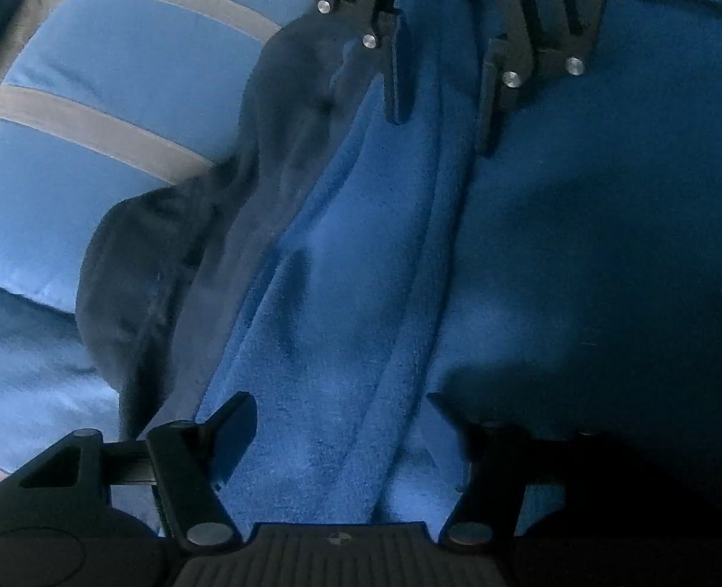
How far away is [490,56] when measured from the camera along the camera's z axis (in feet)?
0.491

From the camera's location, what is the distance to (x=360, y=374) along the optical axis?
0.177 m

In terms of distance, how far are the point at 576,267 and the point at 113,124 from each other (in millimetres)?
454

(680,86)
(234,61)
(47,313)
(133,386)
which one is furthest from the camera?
(234,61)

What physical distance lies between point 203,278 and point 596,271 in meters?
0.292

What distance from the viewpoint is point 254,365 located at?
8.03 inches

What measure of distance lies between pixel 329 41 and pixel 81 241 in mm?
311

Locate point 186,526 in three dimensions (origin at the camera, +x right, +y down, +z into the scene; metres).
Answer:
(-0.028, 0.038, 0.060)

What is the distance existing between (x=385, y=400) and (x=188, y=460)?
0.096 meters

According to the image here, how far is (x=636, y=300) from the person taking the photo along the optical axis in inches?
4.55

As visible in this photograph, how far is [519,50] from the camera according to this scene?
0.457ft

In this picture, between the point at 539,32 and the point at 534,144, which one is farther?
the point at 534,144

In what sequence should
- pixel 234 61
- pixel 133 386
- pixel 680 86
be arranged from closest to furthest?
1. pixel 680 86
2. pixel 133 386
3. pixel 234 61

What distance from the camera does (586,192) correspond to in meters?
0.141

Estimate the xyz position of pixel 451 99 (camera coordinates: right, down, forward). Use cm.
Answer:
(4.5, -9.5, 19.9)

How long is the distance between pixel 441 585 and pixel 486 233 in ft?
0.461

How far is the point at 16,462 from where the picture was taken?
0.300 metres

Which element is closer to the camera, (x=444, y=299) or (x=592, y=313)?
(x=592, y=313)

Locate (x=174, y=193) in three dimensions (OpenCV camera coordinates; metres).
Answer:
(-0.165, -0.090, 0.360)

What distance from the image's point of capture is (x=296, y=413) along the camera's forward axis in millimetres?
186

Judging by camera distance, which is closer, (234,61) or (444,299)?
(444,299)

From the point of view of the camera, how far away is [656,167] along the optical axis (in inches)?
4.79

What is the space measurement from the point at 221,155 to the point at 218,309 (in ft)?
0.705
